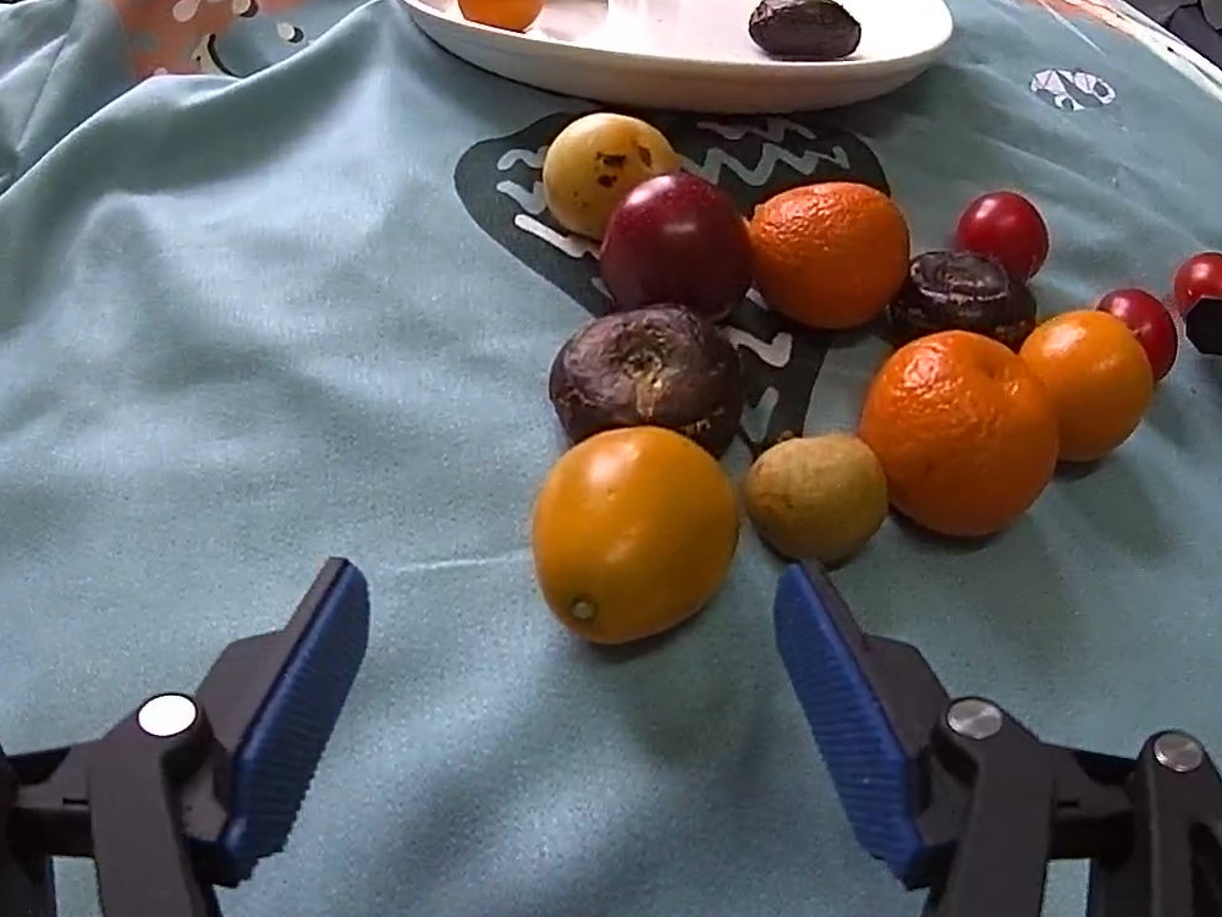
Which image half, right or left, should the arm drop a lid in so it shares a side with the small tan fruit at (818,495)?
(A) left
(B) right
B
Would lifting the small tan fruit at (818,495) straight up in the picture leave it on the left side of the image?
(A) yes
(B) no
B
